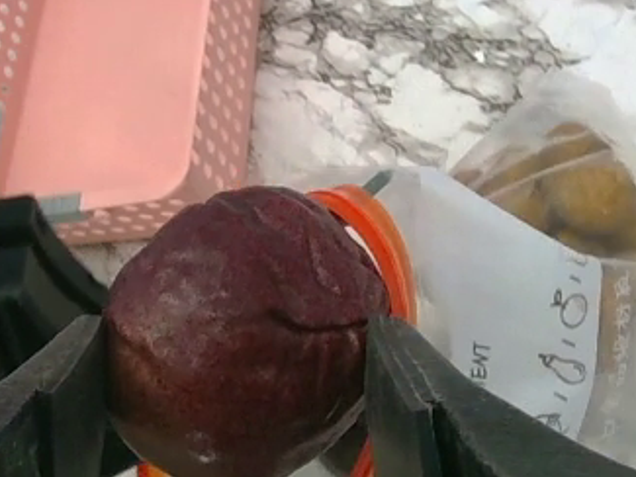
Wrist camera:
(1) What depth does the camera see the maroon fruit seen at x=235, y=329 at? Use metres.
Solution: approximately 0.131 metres
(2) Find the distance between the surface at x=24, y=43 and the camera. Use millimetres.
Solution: approximately 567 millimetres
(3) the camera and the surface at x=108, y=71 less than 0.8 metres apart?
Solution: yes
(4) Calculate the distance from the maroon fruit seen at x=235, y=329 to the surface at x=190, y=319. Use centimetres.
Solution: approximately 0.8 centimetres
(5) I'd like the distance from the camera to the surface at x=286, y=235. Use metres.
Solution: approximately 0.144 metres
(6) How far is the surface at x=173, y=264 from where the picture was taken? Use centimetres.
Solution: approximately 13.8 centimetres
